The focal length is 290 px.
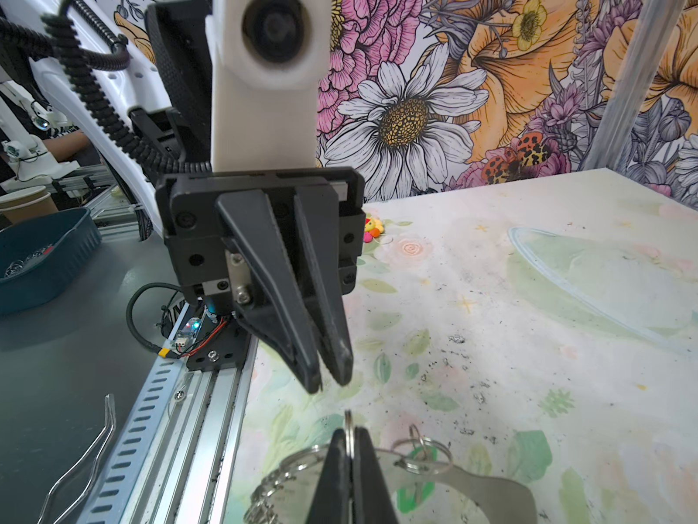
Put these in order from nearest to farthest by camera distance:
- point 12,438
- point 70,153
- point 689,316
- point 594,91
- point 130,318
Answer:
point 12,438, point 689,316, point 130,318, point 594,91, point 70,153

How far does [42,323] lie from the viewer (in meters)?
0.453

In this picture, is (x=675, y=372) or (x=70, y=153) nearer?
(x=675, y=372)

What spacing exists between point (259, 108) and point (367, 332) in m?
0.289

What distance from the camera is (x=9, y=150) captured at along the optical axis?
908 millimetres

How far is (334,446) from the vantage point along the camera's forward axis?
8.0 cm

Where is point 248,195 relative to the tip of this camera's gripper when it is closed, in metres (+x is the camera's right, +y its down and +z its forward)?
(-0.044, -0.081, 0.034)

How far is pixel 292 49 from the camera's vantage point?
0.101 metres

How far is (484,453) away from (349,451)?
0.769 feet

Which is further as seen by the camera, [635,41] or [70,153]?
[70,153]

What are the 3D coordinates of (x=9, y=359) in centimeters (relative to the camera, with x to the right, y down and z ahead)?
(-46.9, 12.5, 40.1)

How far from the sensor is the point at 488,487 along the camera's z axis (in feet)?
0.753

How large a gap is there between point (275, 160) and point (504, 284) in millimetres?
368

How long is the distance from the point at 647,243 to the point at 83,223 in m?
0.979

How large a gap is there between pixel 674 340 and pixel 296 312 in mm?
432

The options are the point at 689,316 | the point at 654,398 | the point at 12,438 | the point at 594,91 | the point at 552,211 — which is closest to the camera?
the point at 654,398

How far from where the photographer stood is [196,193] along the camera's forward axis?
0.403 feet

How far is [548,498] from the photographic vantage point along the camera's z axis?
8.69 inches

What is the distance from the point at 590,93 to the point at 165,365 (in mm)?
884

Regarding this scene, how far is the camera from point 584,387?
0.284m

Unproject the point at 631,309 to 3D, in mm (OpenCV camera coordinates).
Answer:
(342, 54, 349)

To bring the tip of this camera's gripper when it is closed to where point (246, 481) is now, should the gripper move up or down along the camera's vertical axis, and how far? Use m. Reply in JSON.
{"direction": "down", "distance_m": 0.129}

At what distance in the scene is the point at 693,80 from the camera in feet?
1.679

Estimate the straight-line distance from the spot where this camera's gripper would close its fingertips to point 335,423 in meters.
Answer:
0.215

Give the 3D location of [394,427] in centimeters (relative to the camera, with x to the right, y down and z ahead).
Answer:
(4.3, 14.8, 27.5)

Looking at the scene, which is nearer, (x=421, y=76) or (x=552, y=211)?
(x=552, y=211)

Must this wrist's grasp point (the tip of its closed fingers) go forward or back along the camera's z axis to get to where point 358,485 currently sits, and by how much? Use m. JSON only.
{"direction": "back", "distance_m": 0.026}
